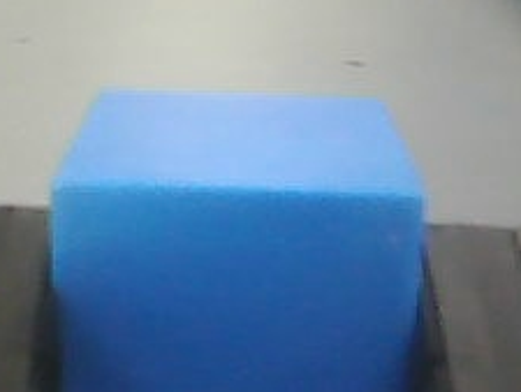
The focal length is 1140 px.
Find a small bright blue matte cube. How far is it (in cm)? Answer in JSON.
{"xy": [235, 298], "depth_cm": 11.0}
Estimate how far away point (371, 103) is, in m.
0.14
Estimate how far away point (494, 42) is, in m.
2.54
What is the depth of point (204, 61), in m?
2.40
